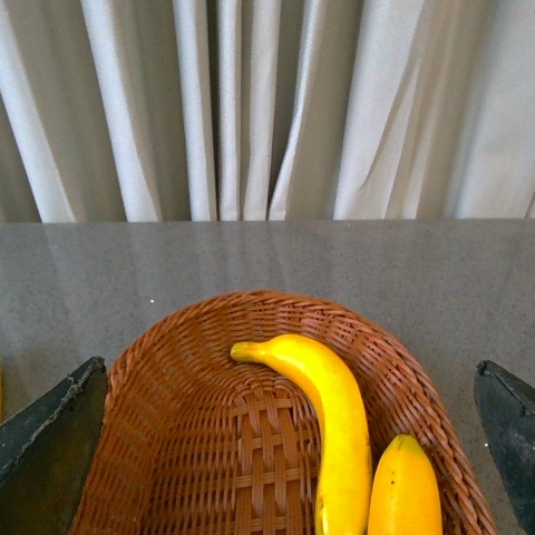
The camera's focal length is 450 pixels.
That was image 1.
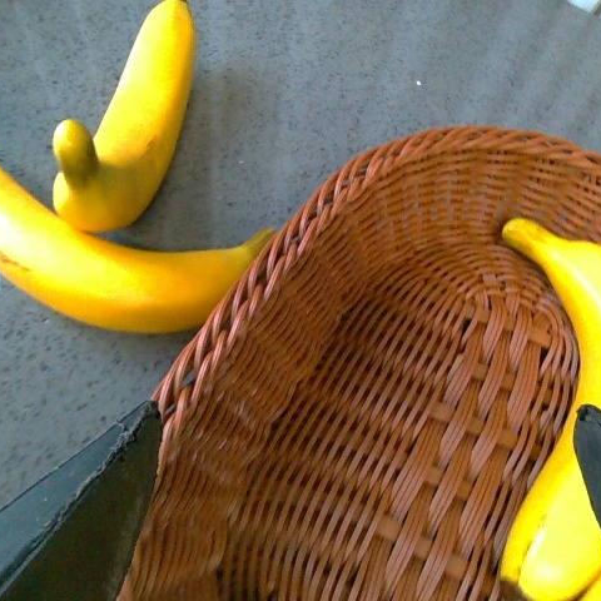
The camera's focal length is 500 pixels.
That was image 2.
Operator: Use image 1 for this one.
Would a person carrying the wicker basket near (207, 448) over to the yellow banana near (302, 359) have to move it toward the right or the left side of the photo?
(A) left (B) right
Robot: (B) right
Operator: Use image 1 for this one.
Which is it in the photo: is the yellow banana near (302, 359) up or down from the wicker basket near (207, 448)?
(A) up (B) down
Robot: (A) up
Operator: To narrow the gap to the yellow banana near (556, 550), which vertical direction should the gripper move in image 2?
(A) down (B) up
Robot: (A) down
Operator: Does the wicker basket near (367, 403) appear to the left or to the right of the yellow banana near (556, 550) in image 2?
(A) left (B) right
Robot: (A) left
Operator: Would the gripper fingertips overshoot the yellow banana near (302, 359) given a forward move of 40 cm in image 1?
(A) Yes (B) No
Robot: (A) Yes
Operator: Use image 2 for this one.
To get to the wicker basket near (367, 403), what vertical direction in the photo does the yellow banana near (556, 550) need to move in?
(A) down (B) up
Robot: (B) up
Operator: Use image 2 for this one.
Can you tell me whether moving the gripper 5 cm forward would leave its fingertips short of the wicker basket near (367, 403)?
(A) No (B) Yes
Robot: (B) Yes
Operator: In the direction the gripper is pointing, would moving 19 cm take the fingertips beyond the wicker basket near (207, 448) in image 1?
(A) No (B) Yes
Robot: (B) Yes
